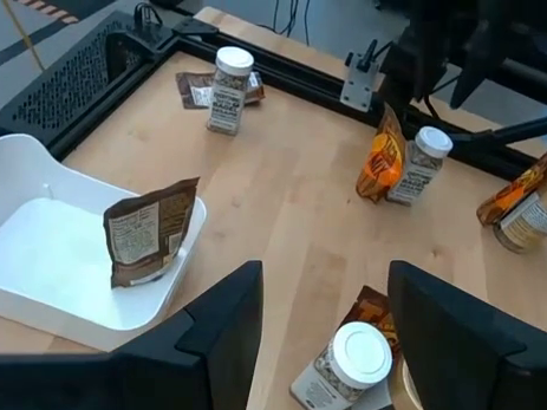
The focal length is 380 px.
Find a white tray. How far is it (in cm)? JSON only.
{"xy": [15, 255], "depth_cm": 34.9}
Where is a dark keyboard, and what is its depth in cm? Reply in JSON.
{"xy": [542, 54], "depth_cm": 82.9}
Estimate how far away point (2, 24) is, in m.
1.825
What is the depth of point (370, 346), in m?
0.273
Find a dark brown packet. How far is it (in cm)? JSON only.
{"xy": [370, 311], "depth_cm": 29.3}
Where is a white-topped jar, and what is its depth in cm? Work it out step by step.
Location: (351, 366)
Edge pixels: (323, 351), (363, 390)
Apparent size = √((363 - 323)² + (390 - 351)²) = 56 px
Real size ≈ 3.7 cm
Depth = focal length × real size / apparent size = 380 × 3.7 / 56 = 25.1 cm
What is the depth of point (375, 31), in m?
2.711
